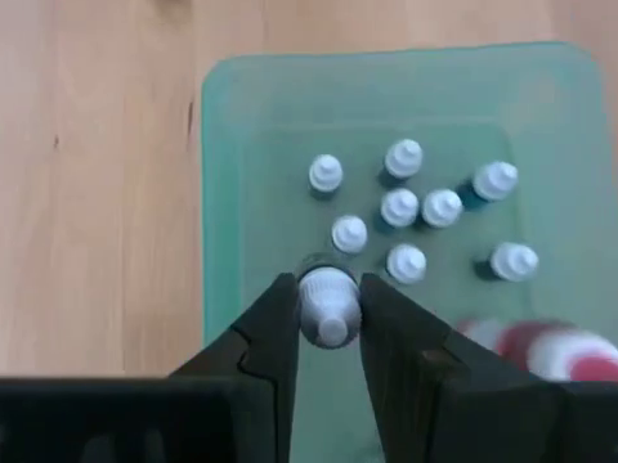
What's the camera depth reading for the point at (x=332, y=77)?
27.2 cm
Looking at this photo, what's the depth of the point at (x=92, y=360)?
24.2 cm
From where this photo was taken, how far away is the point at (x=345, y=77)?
27.2 cm
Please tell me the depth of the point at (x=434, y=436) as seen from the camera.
6.6 cm
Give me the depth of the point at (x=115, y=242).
25.5 cm
